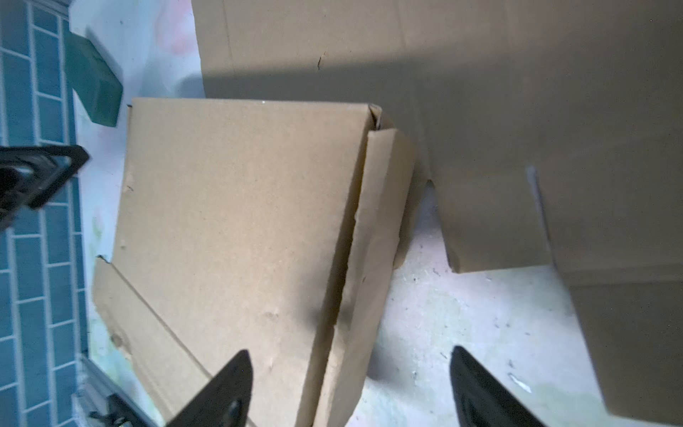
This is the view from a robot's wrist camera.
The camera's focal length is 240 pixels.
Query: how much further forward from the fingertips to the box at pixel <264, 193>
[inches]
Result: Roughly 2.5 in.
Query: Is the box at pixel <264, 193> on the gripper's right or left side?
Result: It's left for the box at pixel <264, 193>.
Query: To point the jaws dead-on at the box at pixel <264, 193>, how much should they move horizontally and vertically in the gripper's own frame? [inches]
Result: It's 1.7 in left and 1.6 in up.
